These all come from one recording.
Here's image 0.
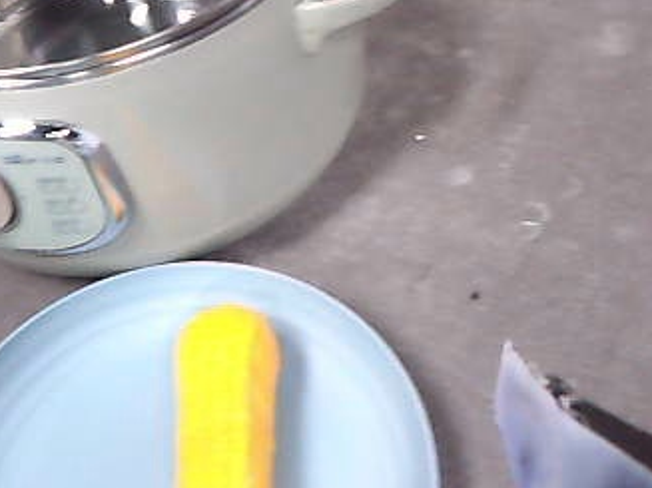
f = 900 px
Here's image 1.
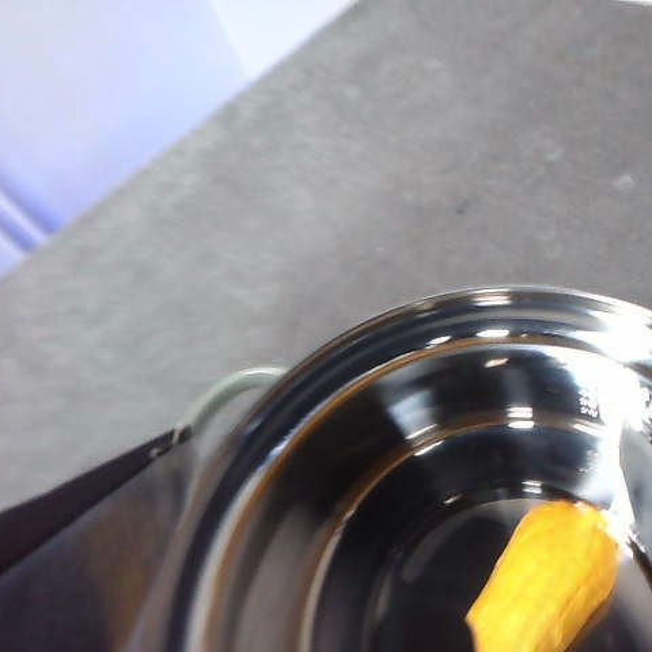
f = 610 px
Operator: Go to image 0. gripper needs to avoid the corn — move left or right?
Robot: Left.
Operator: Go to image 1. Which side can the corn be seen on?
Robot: Right.
